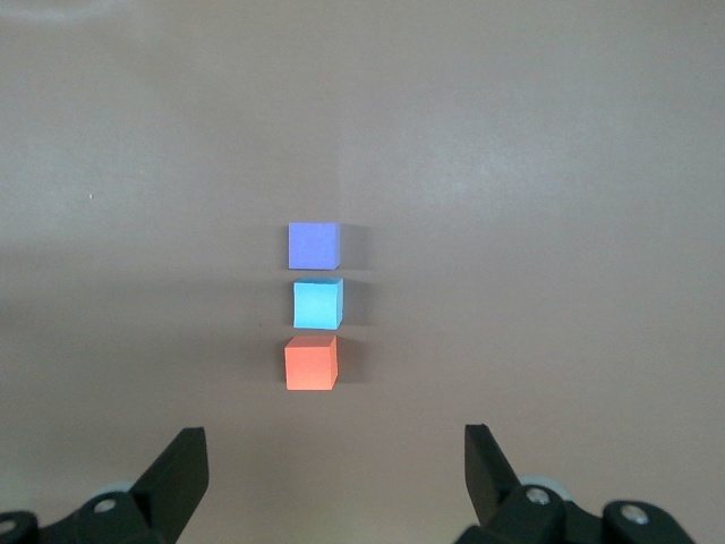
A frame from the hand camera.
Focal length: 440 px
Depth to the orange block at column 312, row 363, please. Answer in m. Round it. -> 0.59 m.
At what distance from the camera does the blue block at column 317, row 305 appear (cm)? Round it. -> 59 cm.
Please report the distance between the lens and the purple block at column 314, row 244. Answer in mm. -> 573 mm.
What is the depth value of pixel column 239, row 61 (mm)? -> 608 mm.
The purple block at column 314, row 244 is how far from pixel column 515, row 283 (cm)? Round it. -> 29 cm.
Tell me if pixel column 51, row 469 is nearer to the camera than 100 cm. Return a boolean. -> True
